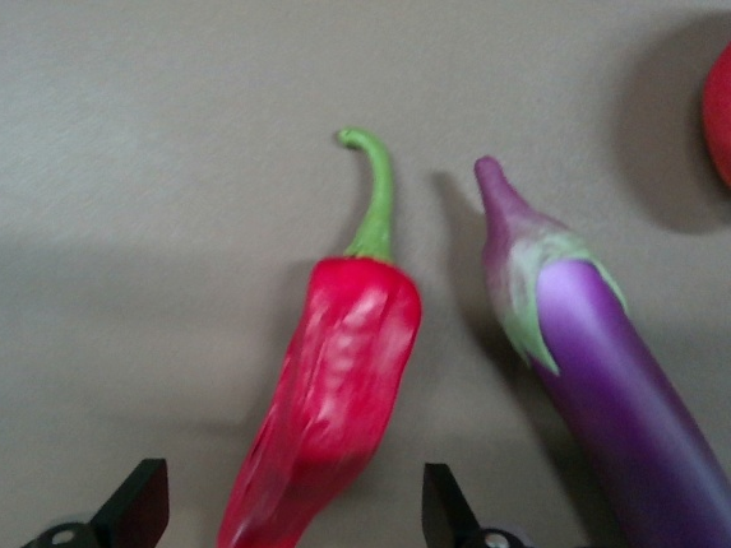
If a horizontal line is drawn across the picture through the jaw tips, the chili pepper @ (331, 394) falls above it.
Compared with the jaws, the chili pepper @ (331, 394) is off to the right.
